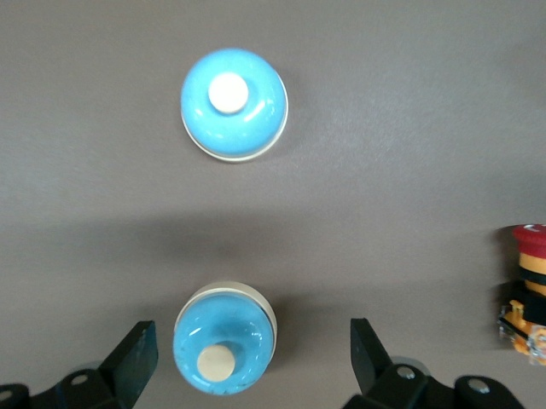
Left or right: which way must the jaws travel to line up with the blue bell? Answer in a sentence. That's left.
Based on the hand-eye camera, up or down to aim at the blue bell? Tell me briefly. Down in the wrist-cam view.
